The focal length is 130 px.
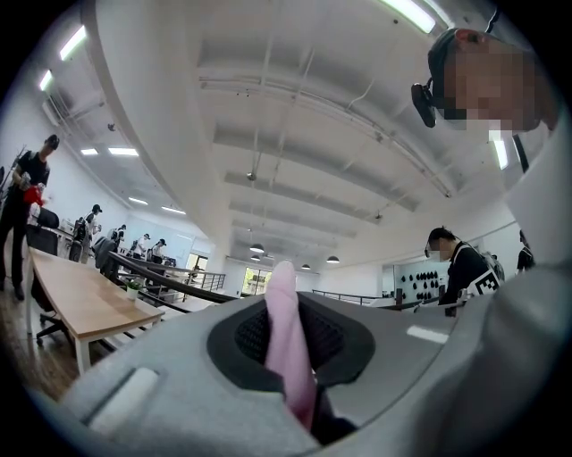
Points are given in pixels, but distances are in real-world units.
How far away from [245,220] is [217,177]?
305.4cm

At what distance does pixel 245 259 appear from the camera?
7.70 meters

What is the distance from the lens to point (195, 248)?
558.4 cm

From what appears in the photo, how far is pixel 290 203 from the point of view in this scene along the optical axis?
475.7cm

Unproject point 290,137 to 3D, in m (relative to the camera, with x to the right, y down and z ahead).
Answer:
(0.111, -1.784, 2.394)

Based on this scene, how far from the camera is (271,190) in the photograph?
406.2 cm

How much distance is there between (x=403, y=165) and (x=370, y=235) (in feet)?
11.95

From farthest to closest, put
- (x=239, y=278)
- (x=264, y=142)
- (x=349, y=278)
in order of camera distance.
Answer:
(x=239, y=278) → (x=349, y=278) → (x=264, y=142)

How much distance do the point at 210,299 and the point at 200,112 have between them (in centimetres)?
288.2

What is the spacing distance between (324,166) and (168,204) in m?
5.80

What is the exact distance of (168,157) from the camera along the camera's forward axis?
1.48m

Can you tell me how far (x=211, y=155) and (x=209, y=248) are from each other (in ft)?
14.28

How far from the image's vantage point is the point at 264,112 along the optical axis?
197.0cm

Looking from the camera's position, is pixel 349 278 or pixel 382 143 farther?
pixel 349 278

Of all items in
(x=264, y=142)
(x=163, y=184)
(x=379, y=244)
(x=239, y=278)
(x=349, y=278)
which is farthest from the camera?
(x=239, y=278)

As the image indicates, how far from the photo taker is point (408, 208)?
334.8 cm

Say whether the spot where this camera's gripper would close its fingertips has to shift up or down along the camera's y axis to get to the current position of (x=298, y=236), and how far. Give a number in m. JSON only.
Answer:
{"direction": "down", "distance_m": 0.453}

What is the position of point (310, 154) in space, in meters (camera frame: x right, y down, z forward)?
(0.557, -1.585, 2.746)

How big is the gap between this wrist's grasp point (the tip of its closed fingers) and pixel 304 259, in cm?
875.7

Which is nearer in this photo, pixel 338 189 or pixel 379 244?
pixel 338 189

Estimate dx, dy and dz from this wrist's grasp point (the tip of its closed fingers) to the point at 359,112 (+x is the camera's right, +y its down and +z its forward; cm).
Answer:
(108.8, -174.5, 136.8)

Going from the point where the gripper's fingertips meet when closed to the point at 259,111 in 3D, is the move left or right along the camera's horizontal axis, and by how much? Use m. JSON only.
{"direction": "left", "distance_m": 0.463}

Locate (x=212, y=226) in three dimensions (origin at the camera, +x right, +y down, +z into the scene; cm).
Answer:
(-250.1, -0.4, 429.2)

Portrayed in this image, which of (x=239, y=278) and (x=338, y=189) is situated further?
(x=239, y=278)

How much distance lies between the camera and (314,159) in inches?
111.00

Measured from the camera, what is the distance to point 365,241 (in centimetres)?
551.4

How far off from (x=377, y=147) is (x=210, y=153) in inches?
144.33
